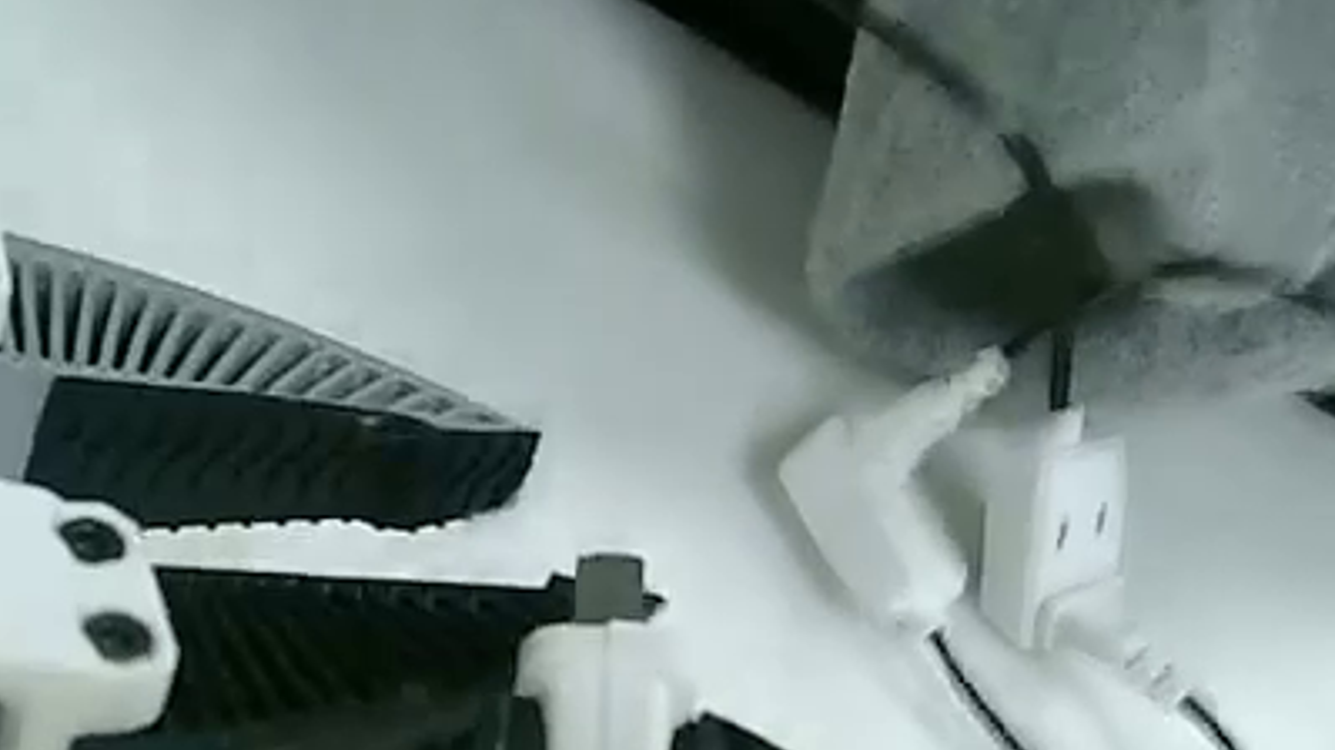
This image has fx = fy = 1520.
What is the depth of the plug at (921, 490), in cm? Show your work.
True size ≈ 4.9 cm
Opposite edges: (886, 406), (963, 591)
Size in the image = sqrt((963 - 886)^2 + (591 - 406)^2) = 200 px
Depth = focal length * true size / size in the image = 1520 * 4.9 / 200 = 37.2 cm
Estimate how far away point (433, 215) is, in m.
0.441
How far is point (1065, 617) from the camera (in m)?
0.377
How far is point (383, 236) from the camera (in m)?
0.430
